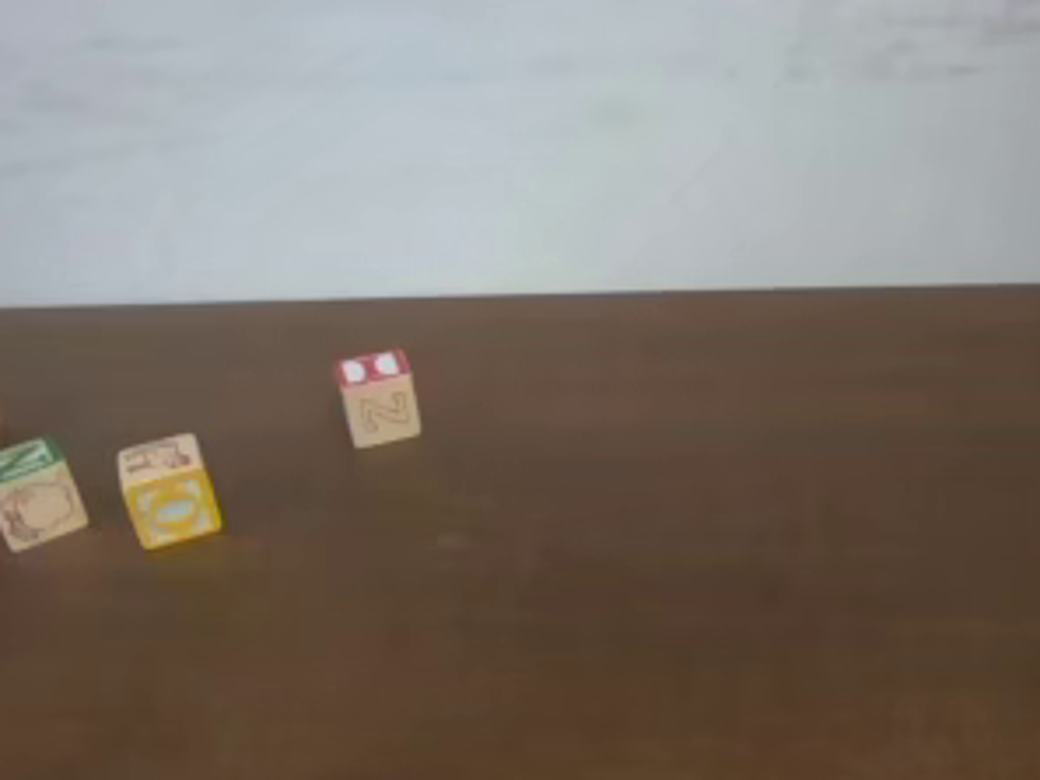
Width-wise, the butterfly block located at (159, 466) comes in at 0.032 m.
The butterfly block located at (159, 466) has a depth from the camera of 0.434 m.
